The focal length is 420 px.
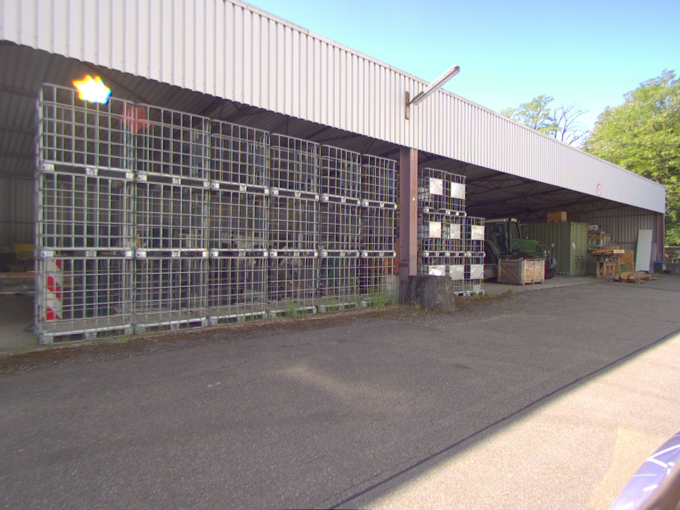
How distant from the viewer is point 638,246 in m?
29.9

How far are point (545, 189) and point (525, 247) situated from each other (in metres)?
7.95

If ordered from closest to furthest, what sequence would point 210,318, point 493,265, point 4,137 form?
1. point 210,318
2. point 4,137
3. point 493,265

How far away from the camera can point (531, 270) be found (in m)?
17.1

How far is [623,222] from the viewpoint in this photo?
30545 millimetres

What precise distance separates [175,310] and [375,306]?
14.3 feet

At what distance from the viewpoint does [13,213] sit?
16498mm

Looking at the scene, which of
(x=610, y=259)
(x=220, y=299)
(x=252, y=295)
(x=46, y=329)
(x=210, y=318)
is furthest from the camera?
(x=610, y=259)

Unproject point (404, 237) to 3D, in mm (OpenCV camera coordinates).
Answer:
(1684, -437, 11148)

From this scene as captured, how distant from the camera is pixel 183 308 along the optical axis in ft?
26.6

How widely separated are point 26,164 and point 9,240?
10.1 feet

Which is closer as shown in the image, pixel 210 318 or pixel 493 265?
pixel 210 318

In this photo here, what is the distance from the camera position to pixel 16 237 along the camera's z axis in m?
16.6

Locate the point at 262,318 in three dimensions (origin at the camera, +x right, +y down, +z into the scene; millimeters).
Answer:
(-1440, 1142, 7827)

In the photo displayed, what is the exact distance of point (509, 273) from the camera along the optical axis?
1725cm

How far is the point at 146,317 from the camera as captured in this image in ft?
21.3

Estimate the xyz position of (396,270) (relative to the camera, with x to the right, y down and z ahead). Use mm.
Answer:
(1481, 381, 11162)

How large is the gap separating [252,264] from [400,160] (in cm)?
476

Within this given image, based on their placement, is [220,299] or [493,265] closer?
[220,299]

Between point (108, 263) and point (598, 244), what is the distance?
2525 cm

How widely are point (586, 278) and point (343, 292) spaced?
52.0ft

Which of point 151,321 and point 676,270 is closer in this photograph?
point 151,321

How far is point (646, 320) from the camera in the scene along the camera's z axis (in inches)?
353
